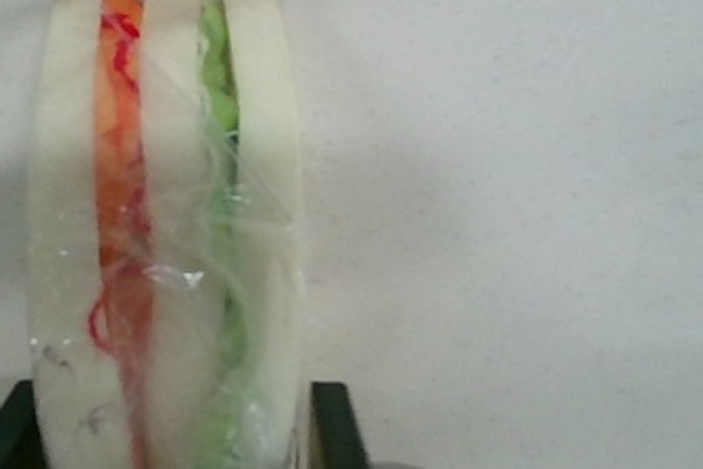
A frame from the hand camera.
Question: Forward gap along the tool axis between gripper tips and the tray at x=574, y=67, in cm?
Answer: 2.9 cm

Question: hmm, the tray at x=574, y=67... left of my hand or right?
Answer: Right

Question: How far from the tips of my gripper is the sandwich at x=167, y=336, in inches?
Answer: 1.6 in

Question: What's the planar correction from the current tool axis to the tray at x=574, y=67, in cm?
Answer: Right by 8.6 cm, then up by 6.9 cm

